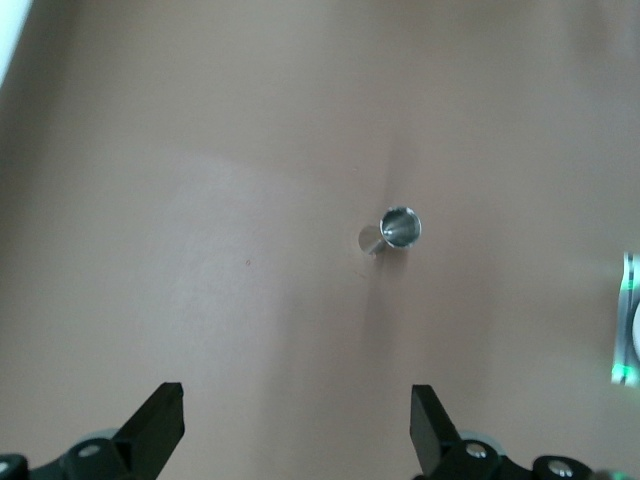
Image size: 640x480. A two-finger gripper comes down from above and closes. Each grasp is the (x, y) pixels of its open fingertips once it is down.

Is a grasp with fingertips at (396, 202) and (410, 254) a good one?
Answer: Yes

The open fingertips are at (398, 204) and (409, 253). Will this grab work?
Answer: Yes

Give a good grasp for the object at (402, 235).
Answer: [[394, 204], [404, 254]]

